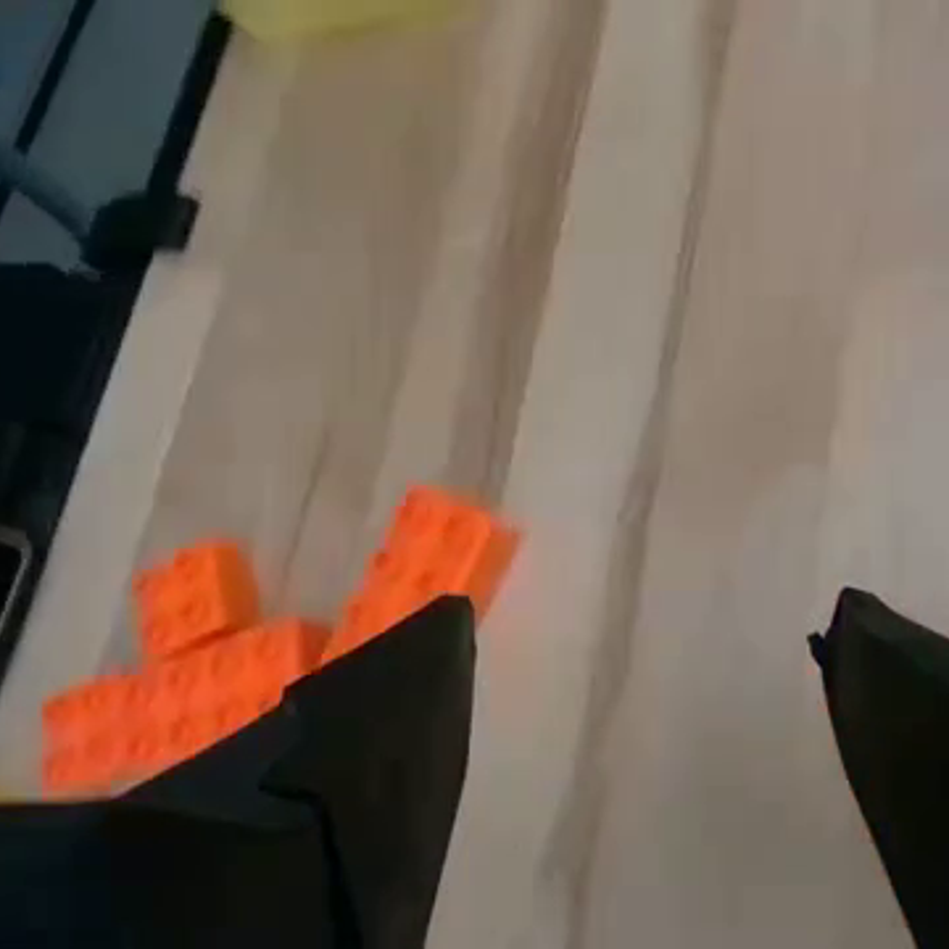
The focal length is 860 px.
The range from the camera to the orange block @ <196, 594> is 259 millimetres.
Edge to edge, the orange block @ <196, 594> spans 35 millimetres.
